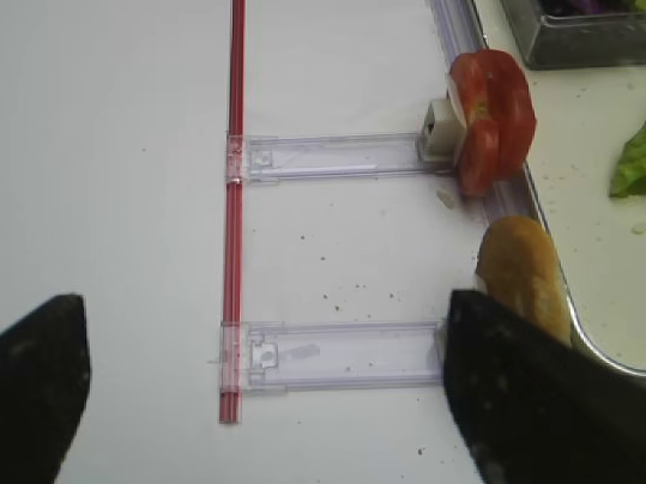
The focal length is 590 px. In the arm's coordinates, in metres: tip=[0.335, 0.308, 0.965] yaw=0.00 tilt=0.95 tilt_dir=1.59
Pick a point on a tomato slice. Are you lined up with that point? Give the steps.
Tomato slice: at (480, 158)
Where the gripper would land if it went straight down: (272, 482)
Error right in the image ≈ 0.123 m
Error up in the image ≈ 0.162 m
Image right, in the arm's axes = (cos(yaw), sin(yaw)) = (cos(0.00), sin(0.00)) = (1.000, 0.000)
Image up, in the arm's axes = (-sin(yaw), cos(yaw)) = (0.000, 1.000)
Move = error right × image right + error up × image up = 0.123 × (1.000, 0.000) + 0.162 × (0.000, 1.000) = (0.123, 0.162) m
Goal = tip + move = (0.335, 0.308) + (0.123, 0.162) = (0.458, 0.470) m
Distance to move = √(0.123² + 0.162²) = 0.203 m
Lined up (within 0.02 m)? 0.203 ≥ 0.02, so no
